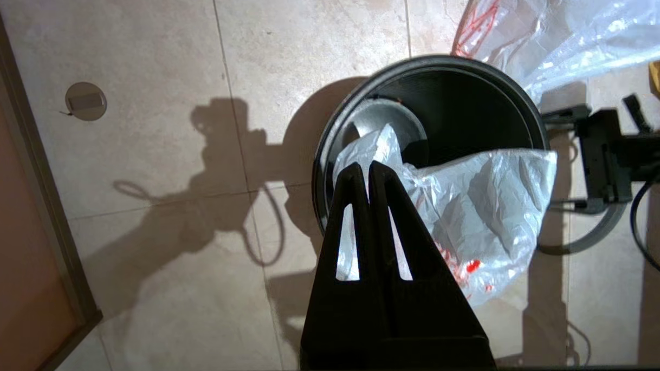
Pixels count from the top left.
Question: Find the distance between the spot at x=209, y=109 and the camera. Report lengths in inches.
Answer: Its depth is about 23.3 in.

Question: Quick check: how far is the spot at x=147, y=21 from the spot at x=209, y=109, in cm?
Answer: 15.9 cm

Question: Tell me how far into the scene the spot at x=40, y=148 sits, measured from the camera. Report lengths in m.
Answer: Roughly 0.577 m from the viewpoint.

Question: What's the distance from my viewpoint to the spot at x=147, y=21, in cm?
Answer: Around 55.4 cm.

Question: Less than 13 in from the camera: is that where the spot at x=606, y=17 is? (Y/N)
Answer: N

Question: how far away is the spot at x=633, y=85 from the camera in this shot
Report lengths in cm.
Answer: Roughly 63.8 cm from the viewpoint.

